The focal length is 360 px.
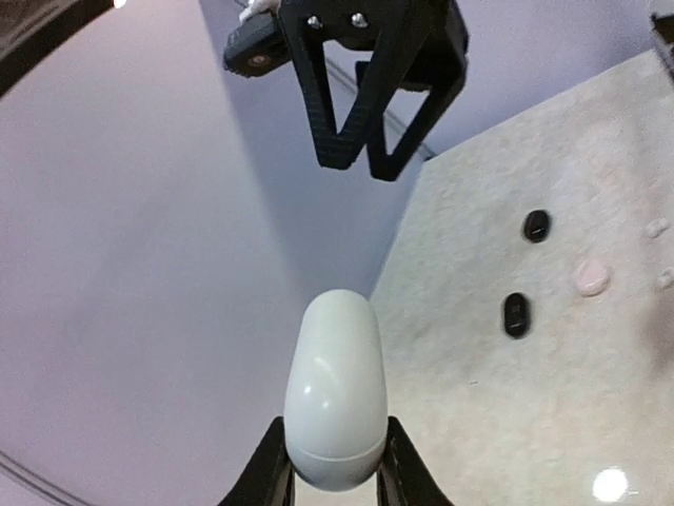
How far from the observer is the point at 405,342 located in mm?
618

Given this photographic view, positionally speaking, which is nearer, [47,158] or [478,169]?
[47,158]

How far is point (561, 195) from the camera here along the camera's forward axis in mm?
492

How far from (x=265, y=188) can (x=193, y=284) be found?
26.3cm

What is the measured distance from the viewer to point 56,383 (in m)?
0.477

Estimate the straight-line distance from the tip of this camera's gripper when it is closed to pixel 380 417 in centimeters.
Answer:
2.7

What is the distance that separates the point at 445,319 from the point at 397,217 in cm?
43.3

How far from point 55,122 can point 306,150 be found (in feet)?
1.919

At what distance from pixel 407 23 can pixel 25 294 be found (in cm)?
70.9

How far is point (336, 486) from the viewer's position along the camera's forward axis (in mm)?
69

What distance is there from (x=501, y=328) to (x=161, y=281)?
23.07 inches

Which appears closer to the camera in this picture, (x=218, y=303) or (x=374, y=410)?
(x=374, y=410)

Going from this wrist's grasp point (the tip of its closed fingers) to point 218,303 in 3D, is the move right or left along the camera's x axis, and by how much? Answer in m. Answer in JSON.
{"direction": "left", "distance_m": 0.226}

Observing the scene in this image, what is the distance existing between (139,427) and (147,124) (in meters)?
0.602

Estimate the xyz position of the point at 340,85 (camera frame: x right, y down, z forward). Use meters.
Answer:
(0.019, -0.464, 0.957)

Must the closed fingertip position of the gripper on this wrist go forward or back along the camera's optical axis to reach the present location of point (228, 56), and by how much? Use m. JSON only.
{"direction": "forward", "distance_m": 0.099}

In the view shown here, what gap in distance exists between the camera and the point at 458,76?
0.173 meters

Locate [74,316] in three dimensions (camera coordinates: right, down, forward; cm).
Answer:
(-46.9, 12.4, 52.3)

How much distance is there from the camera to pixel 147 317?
0.594 m

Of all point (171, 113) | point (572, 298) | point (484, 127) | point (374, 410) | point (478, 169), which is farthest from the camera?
point (484, 127)

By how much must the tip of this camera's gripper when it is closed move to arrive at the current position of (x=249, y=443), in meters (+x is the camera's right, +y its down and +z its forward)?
(-0.171, 0.339, 0.543)

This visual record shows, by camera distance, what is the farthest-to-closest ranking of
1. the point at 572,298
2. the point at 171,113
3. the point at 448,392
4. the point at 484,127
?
the point at 484,127, the point at 171,113, the point at 448,392, the point at 572,298

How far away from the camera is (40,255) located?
1.658 feet

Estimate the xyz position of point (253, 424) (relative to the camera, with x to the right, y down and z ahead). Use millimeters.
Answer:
(-163, 354, 650)

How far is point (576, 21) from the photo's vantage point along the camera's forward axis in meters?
0.519

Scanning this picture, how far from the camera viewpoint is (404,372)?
0.569 meters

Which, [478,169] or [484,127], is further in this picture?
[484,127]
